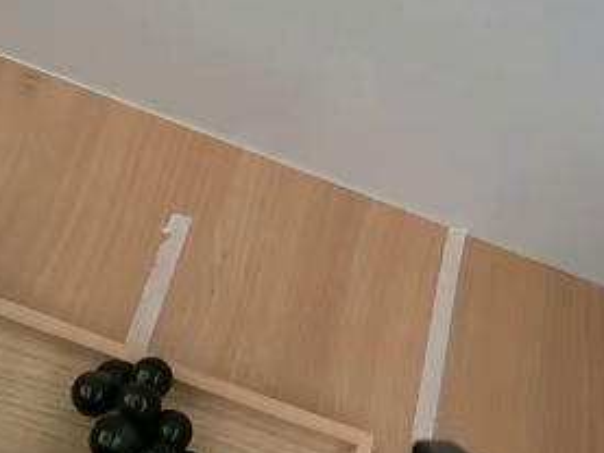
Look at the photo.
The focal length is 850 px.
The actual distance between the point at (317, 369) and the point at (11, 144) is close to 213 mm.
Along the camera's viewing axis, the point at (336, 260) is 501 mm out.
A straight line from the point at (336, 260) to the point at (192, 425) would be 150 mm long.
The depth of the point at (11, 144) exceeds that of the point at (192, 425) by 81 mm.
